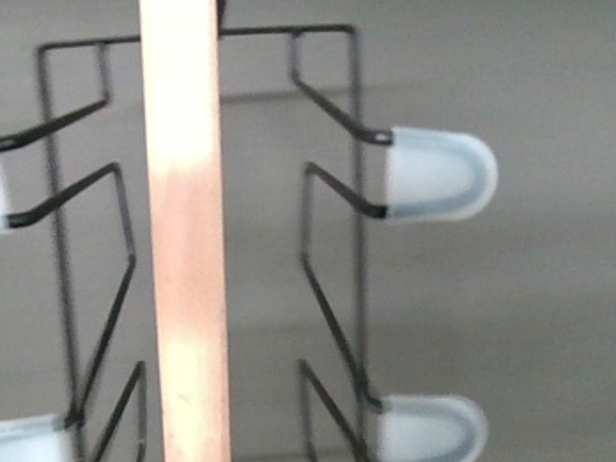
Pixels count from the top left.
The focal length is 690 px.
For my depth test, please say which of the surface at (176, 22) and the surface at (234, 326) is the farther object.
surface at (234, 326)

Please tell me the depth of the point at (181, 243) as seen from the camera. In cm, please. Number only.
13.0

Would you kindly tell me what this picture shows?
It shows a black wire rack with pale rounded pieces on its arms, partly hidden by a light wood-coloured vertical bar, against a grey background.

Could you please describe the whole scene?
A black wire rack with angled arms stands against a plain grey background, with pale, bluish-white rounded pieces at the ends of its arms on both sides. A light, wood-coloured bar runs from the top to the bottom of the picture in front of the rack. The image is somewhat blurry, and some of the pale pieces are cut off by the edges.

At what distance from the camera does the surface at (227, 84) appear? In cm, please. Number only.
42.3

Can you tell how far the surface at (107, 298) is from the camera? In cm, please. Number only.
43.2

